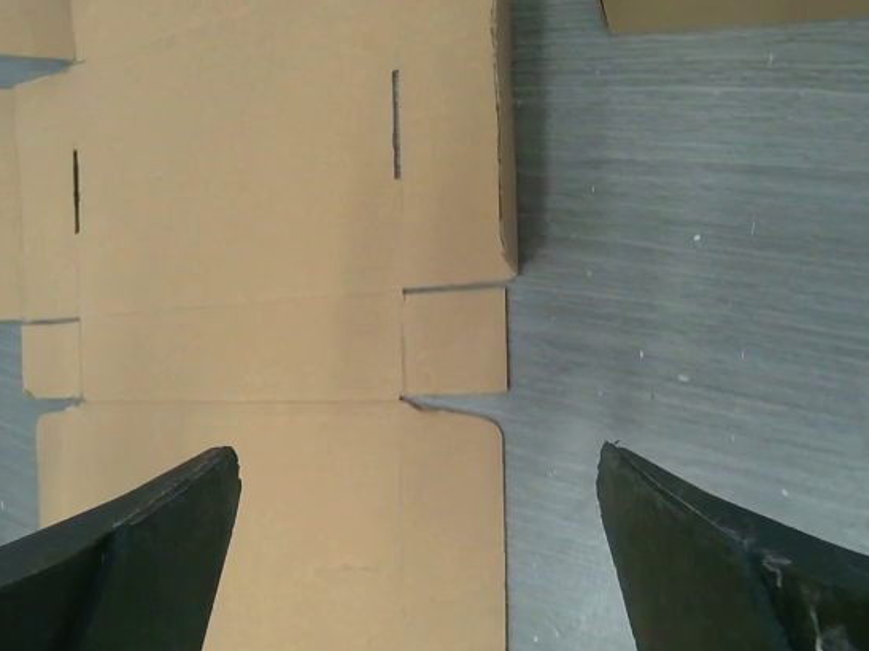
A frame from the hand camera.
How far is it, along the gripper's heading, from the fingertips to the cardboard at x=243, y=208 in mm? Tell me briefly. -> Estimated 249 mm.
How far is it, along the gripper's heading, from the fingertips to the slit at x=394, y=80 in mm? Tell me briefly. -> Estimated 266 mm.
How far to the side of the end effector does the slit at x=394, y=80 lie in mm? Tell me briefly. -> Something like 12 mm left.
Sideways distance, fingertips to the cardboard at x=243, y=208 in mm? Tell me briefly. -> About 108 mm left.
